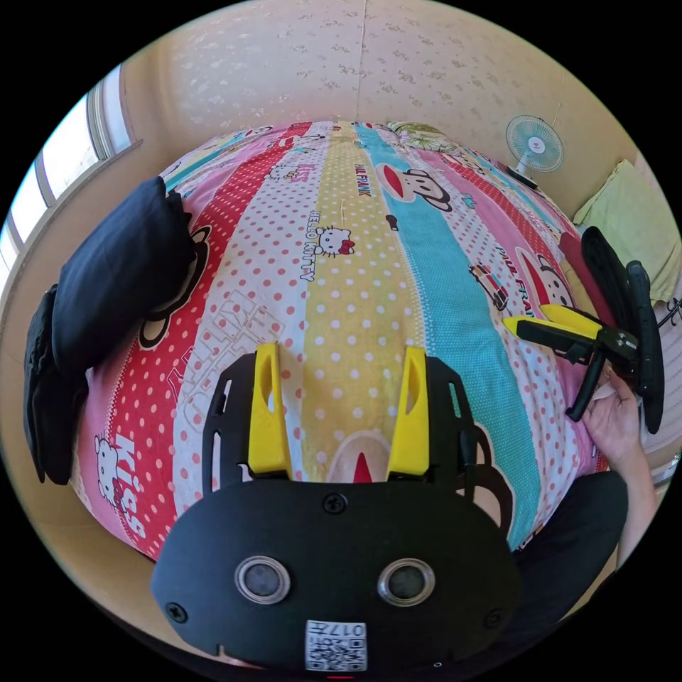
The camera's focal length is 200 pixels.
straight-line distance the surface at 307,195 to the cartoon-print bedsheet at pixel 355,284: 24.7 cm
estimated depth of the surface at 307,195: 31.2 cm
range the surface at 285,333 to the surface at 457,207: 49.2 cm
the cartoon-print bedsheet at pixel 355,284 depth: 22.5 cm
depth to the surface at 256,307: 20.5 cm
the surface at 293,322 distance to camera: 20.0 cm
